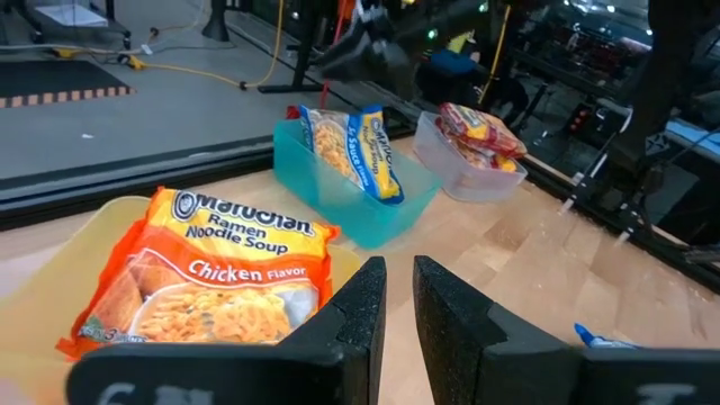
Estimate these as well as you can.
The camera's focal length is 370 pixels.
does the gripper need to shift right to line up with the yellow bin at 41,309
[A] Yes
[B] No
B
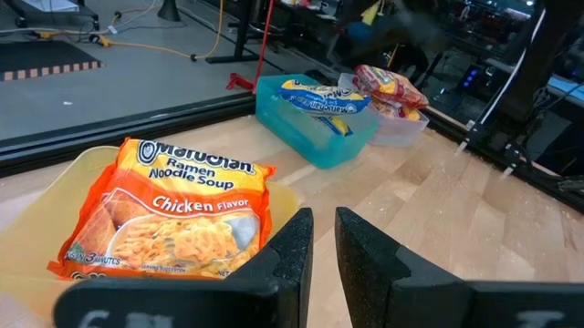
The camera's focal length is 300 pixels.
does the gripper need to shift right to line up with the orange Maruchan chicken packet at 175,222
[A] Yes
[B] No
B
